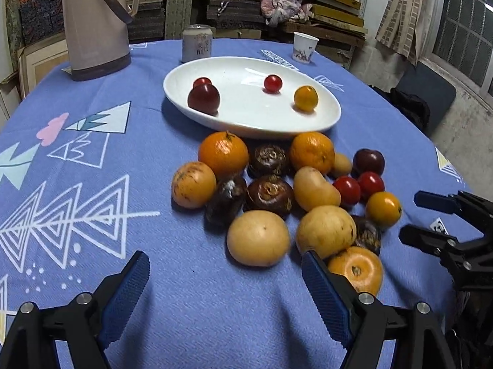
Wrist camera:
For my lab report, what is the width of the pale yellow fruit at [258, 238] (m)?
0.043 meters

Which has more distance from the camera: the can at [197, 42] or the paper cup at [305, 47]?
The paper cup

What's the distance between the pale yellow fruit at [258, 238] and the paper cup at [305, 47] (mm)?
588 millimeters

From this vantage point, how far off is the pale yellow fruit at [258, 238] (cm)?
14.1 centimeters

